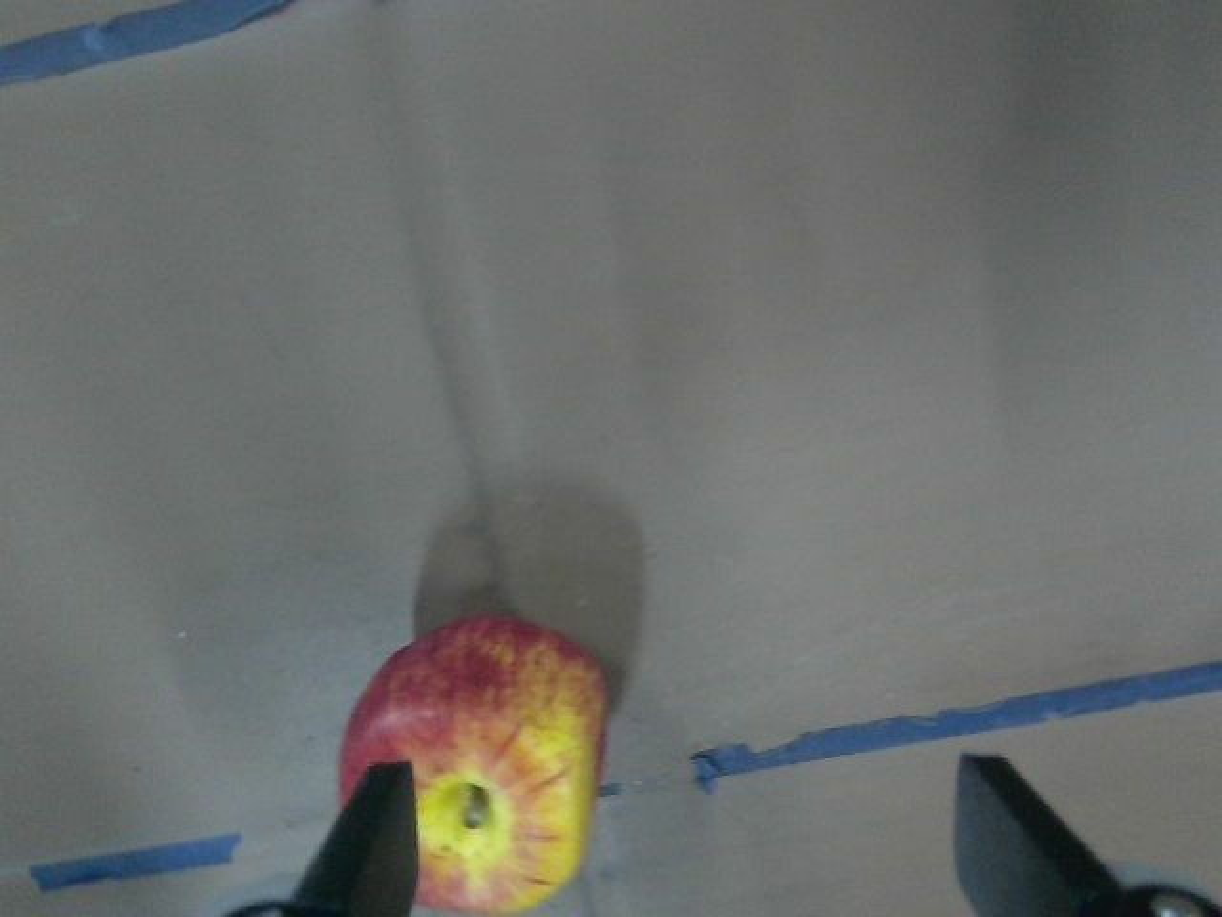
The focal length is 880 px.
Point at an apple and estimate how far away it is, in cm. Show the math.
Position in the image: (493, 705)
Edge pixels: (343, 737), (597, 786)
Size in pixels = sqrt((597 - 343)^2 + (786 - 737)^2) = 259 px
True size ≈ 6.5 cm
Depth = focal length * true size / size in pixels = 880 * 6.5 / 259 = 22.1 cm
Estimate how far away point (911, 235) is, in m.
0.24
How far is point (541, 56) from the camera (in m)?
0.23
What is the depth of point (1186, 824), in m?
0.28
